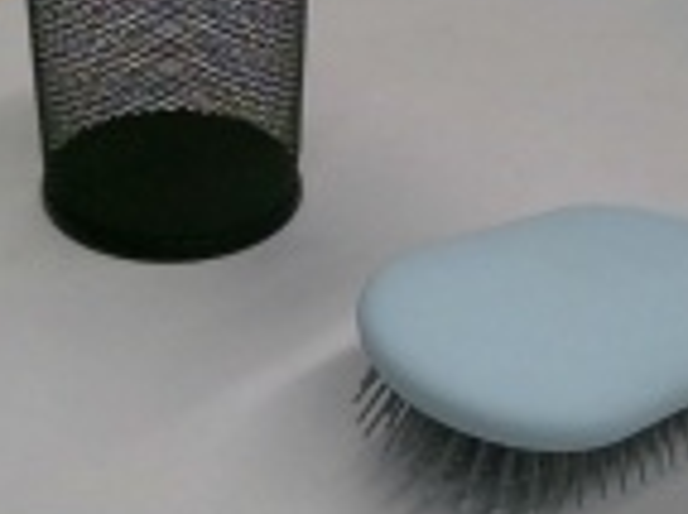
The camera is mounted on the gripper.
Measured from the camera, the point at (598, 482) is 25cm away.
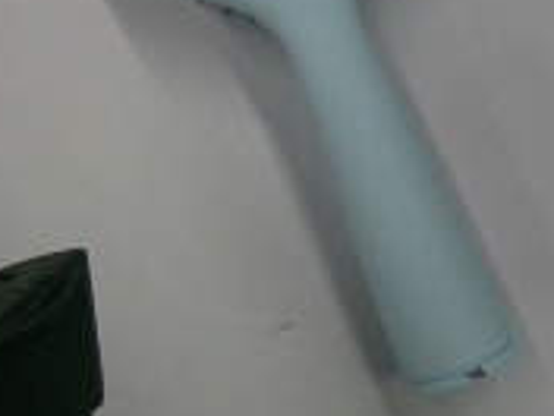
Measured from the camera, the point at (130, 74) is 20cm away.
